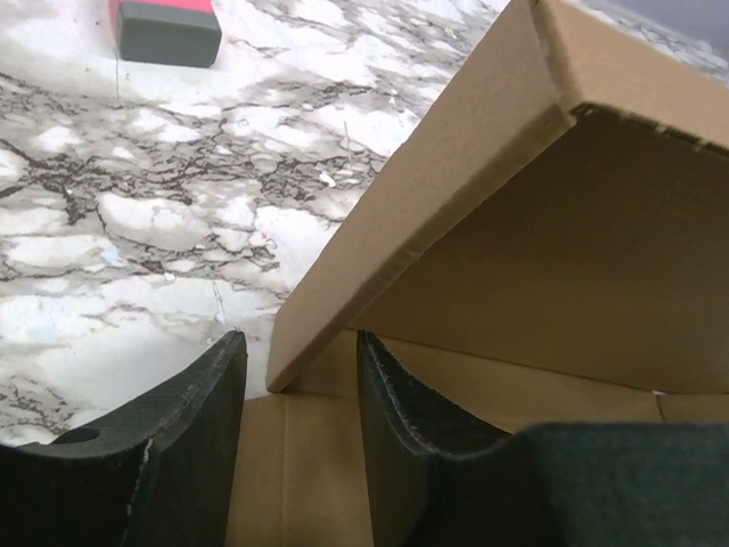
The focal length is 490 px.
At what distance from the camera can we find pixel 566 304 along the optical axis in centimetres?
16.1

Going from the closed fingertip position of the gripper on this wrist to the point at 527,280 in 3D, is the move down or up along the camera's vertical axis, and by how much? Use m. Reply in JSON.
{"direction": "up", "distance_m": 0.018}

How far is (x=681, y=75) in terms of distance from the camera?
0.299 ft

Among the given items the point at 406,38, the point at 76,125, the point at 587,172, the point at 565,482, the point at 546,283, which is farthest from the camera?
the point at 406,38

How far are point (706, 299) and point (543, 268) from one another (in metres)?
0.058

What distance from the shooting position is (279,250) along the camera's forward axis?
197mm

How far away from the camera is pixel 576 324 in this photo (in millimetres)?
175

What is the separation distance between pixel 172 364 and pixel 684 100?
5.73 inches

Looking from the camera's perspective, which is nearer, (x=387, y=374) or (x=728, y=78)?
(x=387, y=374)

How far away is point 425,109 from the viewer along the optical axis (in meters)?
0.298

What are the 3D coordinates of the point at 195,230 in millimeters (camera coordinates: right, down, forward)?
(-65, -16, 183)

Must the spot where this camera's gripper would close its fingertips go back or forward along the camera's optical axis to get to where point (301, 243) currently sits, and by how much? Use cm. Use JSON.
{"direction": "forward", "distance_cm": 5.6}

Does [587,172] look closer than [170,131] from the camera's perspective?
Yes

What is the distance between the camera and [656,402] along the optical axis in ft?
0.802

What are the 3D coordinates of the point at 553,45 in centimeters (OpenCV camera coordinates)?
(2.7, -3.3, 7.4)

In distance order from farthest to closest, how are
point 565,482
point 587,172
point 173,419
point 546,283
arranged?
point 546,283, point 587,172, point 173,419, point 565,482

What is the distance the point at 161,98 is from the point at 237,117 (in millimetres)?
34

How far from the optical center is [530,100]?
7.3 cm

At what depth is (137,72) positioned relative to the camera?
8.25 inches

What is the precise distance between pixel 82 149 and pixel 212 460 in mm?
141

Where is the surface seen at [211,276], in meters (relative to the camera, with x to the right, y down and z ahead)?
(-0.056, 0.001, 0.177)

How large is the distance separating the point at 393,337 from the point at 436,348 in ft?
0.066

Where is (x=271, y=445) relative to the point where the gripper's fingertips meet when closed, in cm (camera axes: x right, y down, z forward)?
(-1.0, 3.4, 0.7)

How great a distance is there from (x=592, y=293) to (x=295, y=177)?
0.427 ft

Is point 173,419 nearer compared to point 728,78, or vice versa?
point 173,419

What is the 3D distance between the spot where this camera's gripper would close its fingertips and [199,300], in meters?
0.046

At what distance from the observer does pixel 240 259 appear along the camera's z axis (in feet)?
0.612
